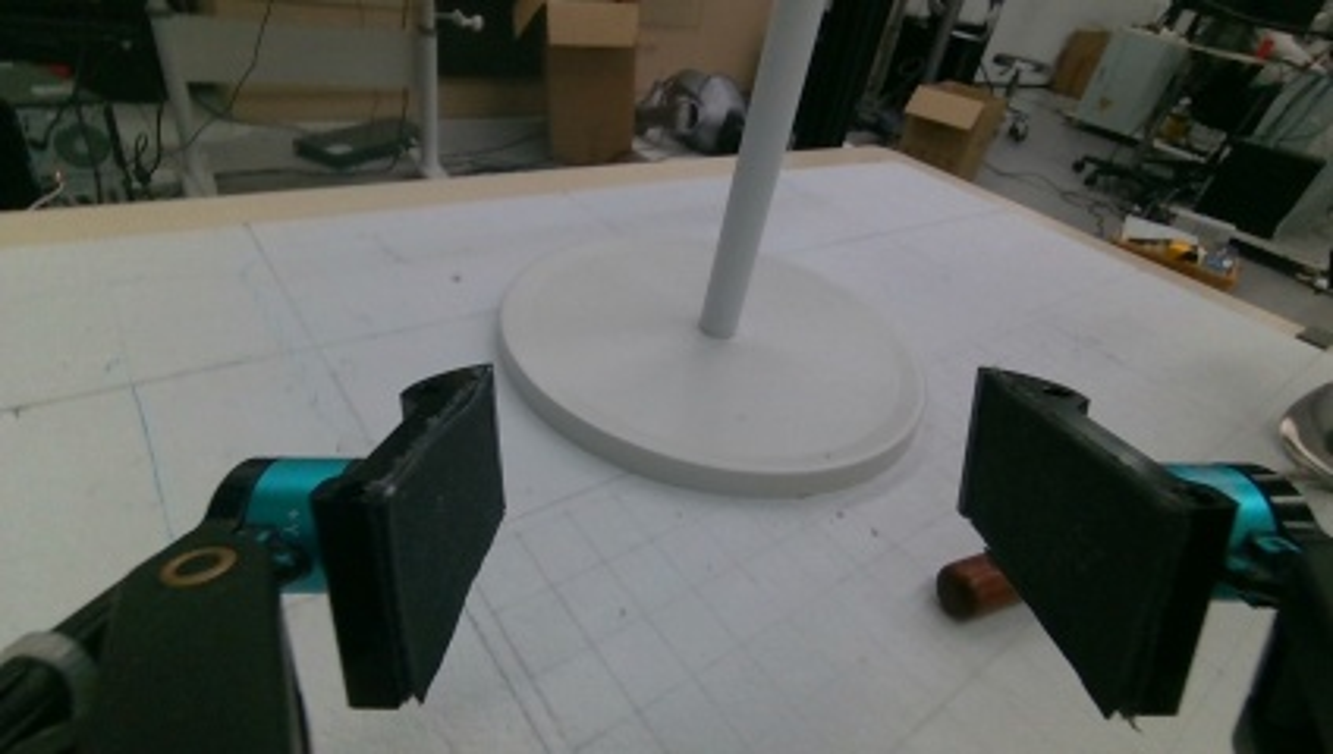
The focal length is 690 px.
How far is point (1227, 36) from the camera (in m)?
3.087
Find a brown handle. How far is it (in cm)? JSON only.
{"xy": [973, 589], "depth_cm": 22.6}
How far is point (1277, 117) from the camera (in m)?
3.023
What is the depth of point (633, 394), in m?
0.287
